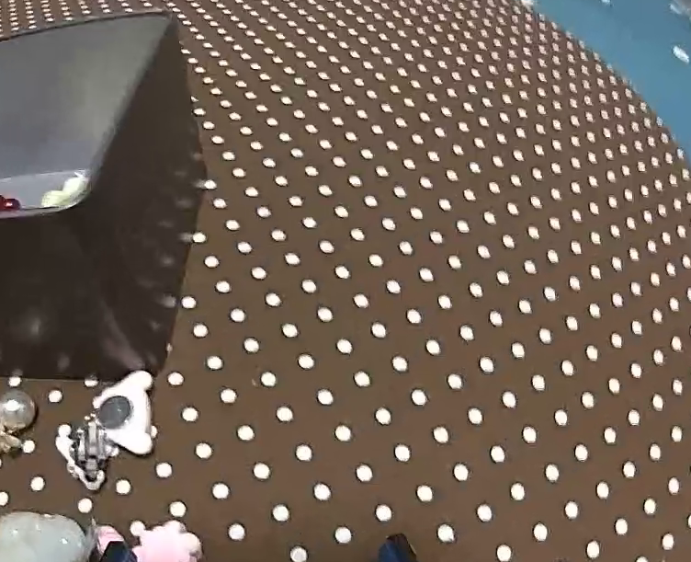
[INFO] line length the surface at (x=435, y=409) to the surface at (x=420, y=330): 0.026 meters
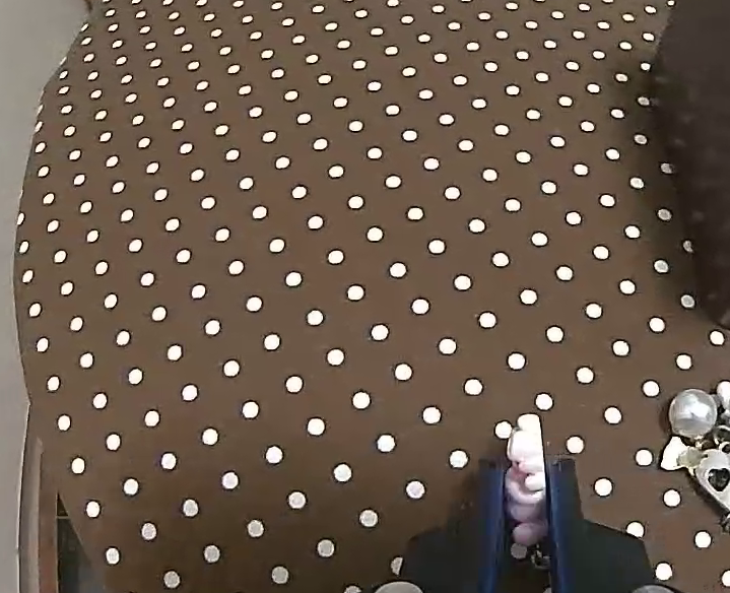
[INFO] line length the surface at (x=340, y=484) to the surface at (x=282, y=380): 0.029 meters
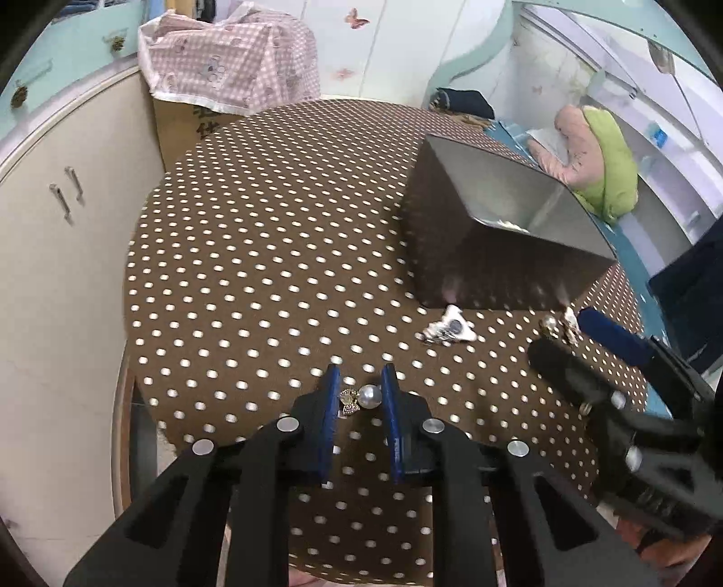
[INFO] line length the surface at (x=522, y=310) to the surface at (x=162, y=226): 0.273 meters
